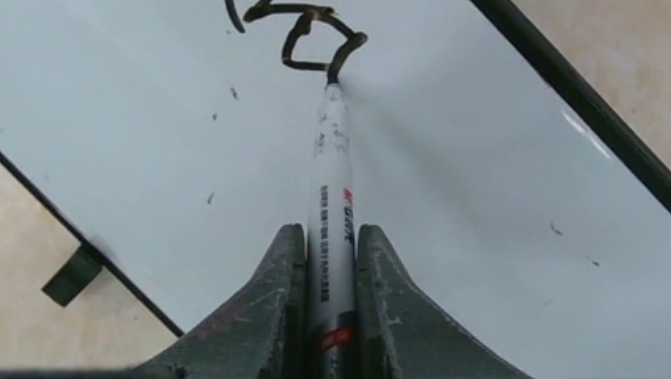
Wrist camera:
Which is at less depth: point (93,49) or point (7,247)?
=> point (93,49)
Determine the additional camera distance of point (530,7) over point (200,82). Give it in m. Number only.
=> 0.131
What distance is point (613,198) from the camera at in m? Number only.
=> 0.171
At what distance from the camera does point (485,106) appear in m? Number only.
=> 0.171
distance from camera to point (566,213) in m? Number only.
=> 0.180
Based on this photo, what's the distance between point (200,82) and point (7,247) in m? Number only.
=> 0.162
